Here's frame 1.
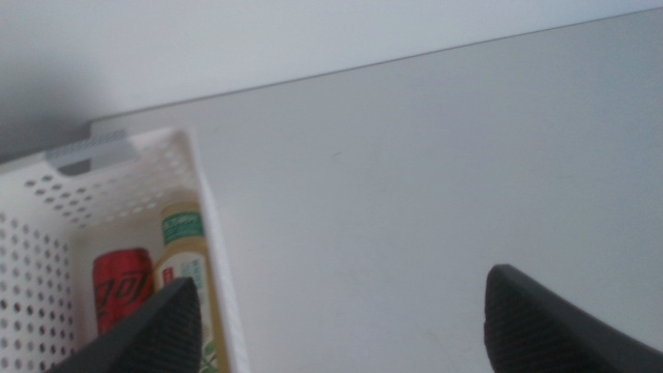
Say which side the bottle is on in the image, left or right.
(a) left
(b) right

(a) left

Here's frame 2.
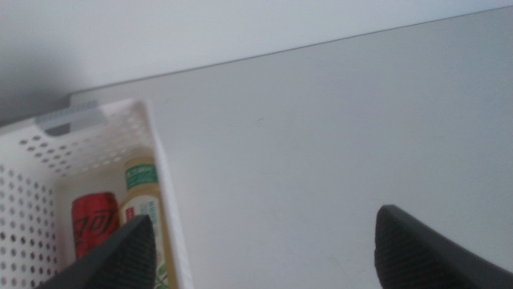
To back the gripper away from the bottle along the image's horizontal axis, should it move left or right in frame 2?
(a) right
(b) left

(a) right

